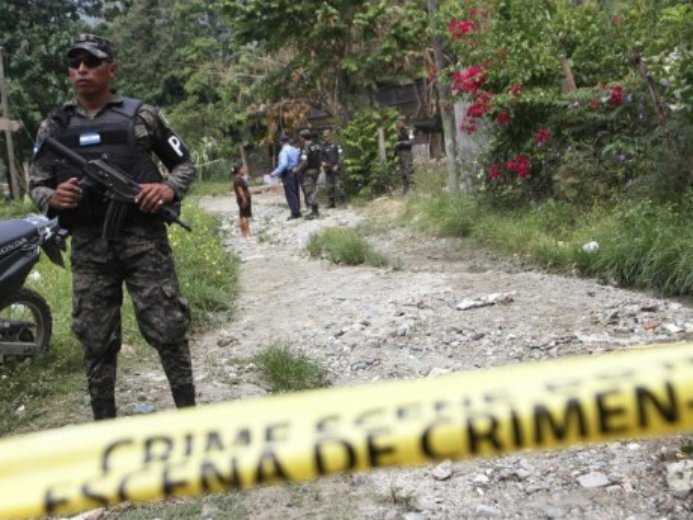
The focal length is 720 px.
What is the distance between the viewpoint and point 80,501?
1.38 metres

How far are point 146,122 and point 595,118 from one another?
5.91m

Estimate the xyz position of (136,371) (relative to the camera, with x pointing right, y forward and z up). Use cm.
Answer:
(-135, 465, -71)

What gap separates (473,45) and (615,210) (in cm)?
349

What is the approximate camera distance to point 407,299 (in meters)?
5.93

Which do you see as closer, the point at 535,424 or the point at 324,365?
the point at 535,424

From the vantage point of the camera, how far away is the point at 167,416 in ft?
5.15

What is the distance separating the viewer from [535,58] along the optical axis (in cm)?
847

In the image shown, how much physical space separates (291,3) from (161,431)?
55.4 ft

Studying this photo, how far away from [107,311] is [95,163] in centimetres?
67

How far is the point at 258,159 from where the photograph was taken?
29.1m

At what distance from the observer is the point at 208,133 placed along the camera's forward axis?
30.6 meters

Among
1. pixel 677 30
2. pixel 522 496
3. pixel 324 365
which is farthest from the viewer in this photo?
pixel 677 30

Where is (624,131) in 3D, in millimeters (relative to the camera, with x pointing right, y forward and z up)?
(2986, 7691, 1376)

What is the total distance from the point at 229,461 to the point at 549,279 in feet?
16.4

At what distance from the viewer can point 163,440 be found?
1.48 meters

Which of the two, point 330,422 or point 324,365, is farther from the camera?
point 324,365

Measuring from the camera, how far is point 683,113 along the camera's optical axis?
627 cm

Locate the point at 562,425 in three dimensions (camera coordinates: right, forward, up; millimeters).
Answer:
(401, 1339, -307)

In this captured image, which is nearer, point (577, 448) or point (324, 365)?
point (577, 448)

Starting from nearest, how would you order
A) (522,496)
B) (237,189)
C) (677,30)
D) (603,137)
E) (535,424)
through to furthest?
(535,424), (522,496), (677,30), (603,137), (237,189)

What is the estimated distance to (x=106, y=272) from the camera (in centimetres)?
326

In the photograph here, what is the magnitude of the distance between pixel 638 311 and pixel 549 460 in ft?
7.29
